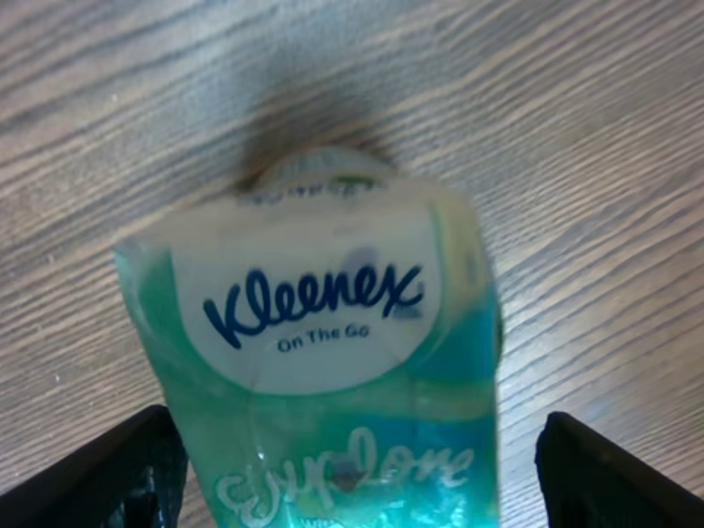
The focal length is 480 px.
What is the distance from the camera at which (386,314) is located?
0.218ft

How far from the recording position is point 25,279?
0.172 meters

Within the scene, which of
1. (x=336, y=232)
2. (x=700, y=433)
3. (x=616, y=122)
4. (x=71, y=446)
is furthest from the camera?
(x=700, y=433)

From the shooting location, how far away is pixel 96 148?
15.9 cm

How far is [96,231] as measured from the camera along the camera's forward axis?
6.64 inches

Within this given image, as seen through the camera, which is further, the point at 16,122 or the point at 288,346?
the point at 16,122

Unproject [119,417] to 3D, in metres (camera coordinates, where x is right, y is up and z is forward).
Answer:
(-0.096, -0.063, 0.196)

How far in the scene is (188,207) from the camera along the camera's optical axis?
169 millimetres

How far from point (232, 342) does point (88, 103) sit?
127 mm

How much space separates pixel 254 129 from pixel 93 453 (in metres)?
0.117

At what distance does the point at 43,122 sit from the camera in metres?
0.155

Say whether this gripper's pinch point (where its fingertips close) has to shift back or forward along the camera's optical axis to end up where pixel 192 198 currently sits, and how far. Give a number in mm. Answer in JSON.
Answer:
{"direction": "forward", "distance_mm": 73}

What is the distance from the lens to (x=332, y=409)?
0.070 metres

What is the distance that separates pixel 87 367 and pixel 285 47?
14.2 cm

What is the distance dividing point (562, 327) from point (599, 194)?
58 mm

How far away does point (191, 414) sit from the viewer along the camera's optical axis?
7.1cm

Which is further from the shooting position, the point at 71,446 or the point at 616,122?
the point at 71,446

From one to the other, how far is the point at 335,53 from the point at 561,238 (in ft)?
0.366

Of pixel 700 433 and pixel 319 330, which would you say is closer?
pixel 319 330

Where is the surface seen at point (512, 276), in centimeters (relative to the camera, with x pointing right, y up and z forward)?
(6.5, -0.5, 19.2)

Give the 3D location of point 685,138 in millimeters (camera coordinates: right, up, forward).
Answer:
(128, 48, 179)

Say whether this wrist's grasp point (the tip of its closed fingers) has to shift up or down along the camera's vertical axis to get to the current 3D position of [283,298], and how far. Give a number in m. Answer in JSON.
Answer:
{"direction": "up", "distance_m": 0.029}

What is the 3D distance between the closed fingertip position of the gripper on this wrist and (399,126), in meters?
0.110

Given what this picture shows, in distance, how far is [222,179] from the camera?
16.7 centimetres

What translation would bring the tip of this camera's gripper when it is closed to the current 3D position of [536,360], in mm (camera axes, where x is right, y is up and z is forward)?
(81, -8, 113)

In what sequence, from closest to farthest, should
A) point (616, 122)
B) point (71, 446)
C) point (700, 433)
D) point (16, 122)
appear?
point (16, 122)
point (616, 122)
point (71, 446)
point (700, 433)
